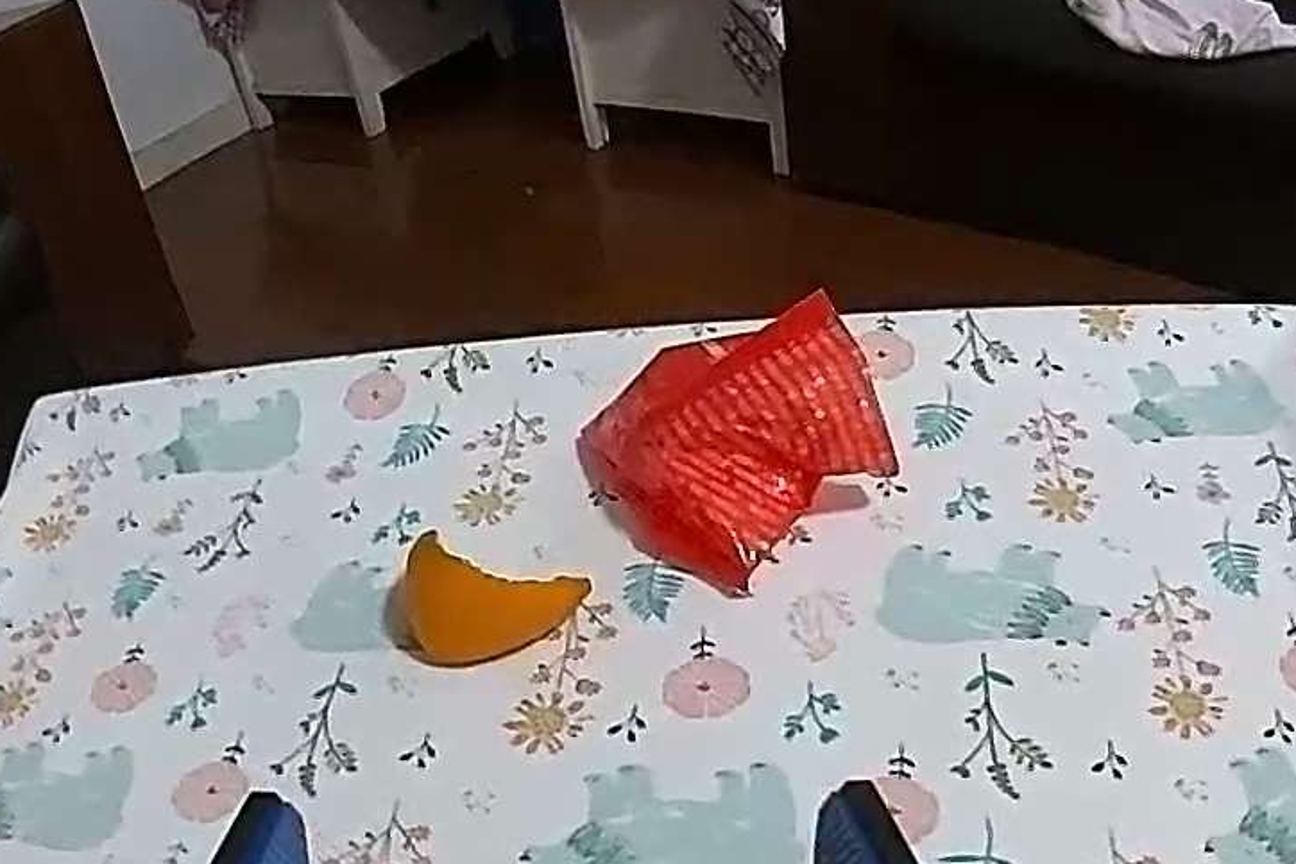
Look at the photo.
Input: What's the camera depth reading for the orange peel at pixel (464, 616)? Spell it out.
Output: thirty centimetres
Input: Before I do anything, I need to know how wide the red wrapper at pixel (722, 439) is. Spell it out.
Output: nine centimetres
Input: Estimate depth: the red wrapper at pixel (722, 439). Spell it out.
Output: thirty-one centimetres
